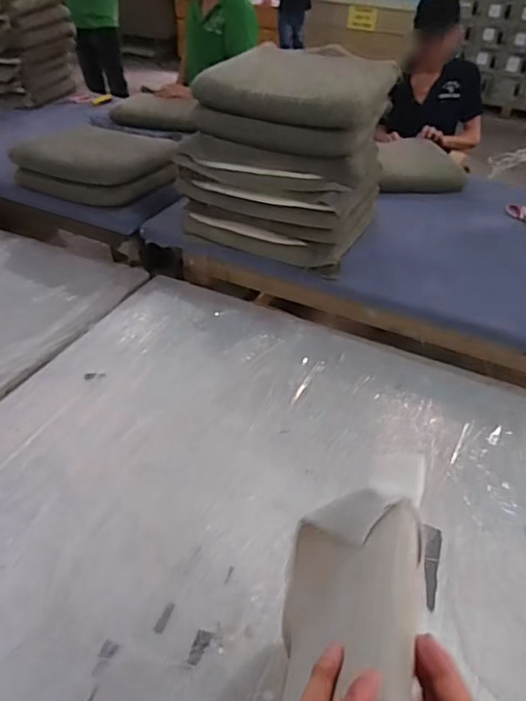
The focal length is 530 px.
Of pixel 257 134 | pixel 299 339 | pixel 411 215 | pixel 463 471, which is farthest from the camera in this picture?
pixel 411 215

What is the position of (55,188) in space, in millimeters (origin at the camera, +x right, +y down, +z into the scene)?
(-653, -508, 1668)

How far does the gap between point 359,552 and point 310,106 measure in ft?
3.328

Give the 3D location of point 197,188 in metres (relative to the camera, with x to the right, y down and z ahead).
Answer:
(-0.169, -0.421, 1.376)

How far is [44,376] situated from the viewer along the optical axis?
4.106ft

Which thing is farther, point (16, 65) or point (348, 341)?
point (16, 65)

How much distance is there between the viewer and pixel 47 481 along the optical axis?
1.009 m

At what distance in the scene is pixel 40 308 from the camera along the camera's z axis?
4.710 feet

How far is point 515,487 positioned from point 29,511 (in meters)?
0.925

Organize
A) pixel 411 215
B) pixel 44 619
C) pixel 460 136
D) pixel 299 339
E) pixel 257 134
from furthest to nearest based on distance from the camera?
pixel 460 136 → pixel 411 215 → pixel 299 339 → pixel 257 134 → pixel 44 619

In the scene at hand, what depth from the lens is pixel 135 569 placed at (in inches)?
35.48

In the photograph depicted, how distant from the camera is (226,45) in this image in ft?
7.807

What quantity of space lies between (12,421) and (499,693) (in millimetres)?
1015

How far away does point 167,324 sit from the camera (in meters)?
1.410

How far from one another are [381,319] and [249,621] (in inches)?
34.27

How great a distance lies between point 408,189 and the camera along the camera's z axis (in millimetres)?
1807

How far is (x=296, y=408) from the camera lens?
1.219m

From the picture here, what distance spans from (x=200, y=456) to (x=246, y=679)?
42.0 cm

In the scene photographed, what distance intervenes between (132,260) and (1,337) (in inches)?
18.63

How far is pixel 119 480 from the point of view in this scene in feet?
3.351

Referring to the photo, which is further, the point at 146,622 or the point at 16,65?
the point at 16,65

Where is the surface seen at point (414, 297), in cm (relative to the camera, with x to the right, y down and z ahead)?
(41.8, -14.7, 146.9)

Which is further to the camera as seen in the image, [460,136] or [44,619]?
[460,136]
